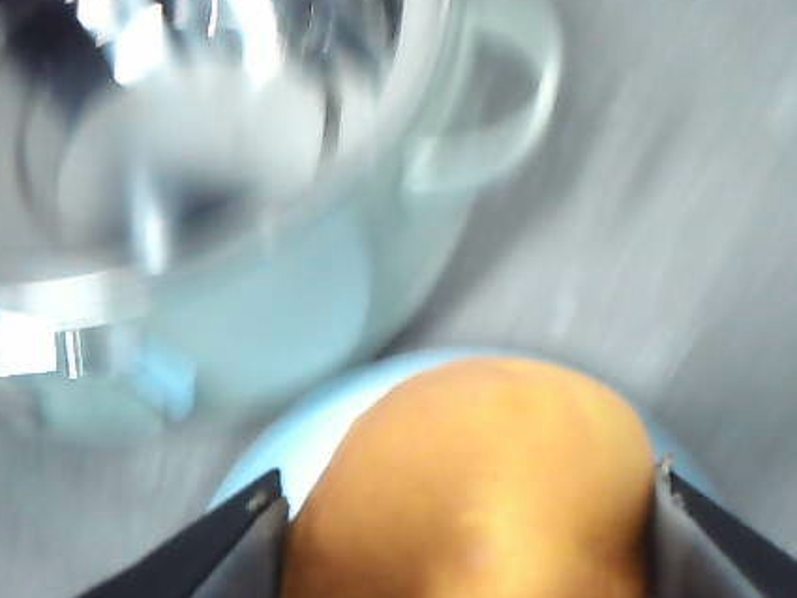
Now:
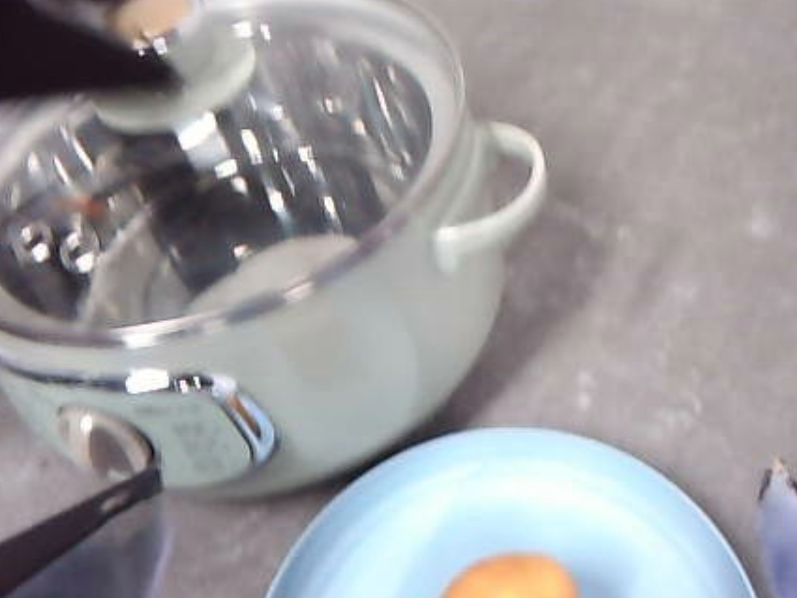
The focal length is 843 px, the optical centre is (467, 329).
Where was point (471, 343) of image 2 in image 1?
[439, 255]
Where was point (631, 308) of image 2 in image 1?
[627, 197]
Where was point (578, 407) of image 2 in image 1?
[557, 323]
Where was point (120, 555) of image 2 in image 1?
on the gripper
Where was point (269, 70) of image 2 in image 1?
out of view
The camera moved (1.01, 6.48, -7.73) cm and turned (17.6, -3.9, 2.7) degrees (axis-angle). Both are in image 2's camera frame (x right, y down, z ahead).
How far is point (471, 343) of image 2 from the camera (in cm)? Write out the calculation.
Match in image 1: (439, 255)
Lens distortion: small
Corrected for the turn = (439, 255) rotated by (-17.6, 3.9, -2.7) degrees = (500, 517)
Shift in y = 517 − 343 = 174 px
Pixels from centre = 517 − 329 = 188 px
Depth = (focal length × move down − pixels from centre × move ahead) ÷ shift = (843 × 6.48 − 188 × (-7.73)) ÷ 174 = (5462.64 − (-1453.24)) ÷ 174 = 6915.88 ÷ 174 = 39.7 cm
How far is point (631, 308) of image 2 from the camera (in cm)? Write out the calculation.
Match in image 1: (627, 197)
Lens distortion: small
Corrected for the turn = (627, 197) rotated by (-17.6, 3.9, -2.7) degrees = (687, 449)
Shift in y = 449 − 308 = 141 px
Pixels from centre = 449 − 329 = 120 px
Depth = (focal length × move down − pixels from centre × move ahead) ÷ shift = (843 × 6.48 − 120 × (-7.73)) ÷ 141 = (5462.64 − (-927.6)) ÷ 141 = 6390.24 ÷ 141 = 45.3 cm
